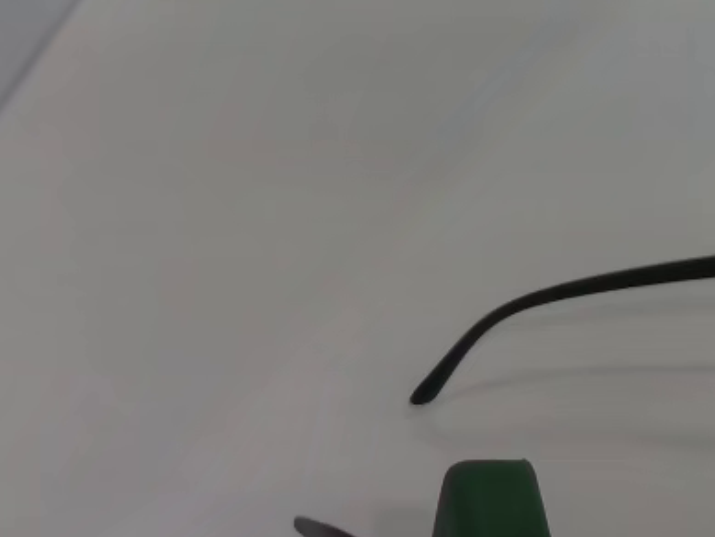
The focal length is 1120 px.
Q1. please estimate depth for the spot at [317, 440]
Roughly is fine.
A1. 355 mm.

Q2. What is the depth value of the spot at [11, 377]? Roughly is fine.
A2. 393 mm.

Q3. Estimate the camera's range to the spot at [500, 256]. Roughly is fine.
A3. 406 mm.

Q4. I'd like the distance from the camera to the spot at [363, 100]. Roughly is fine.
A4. 490 mm.

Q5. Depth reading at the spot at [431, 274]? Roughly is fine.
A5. 404 mm.

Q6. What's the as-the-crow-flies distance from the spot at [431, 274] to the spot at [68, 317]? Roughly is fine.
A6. 135 mm.

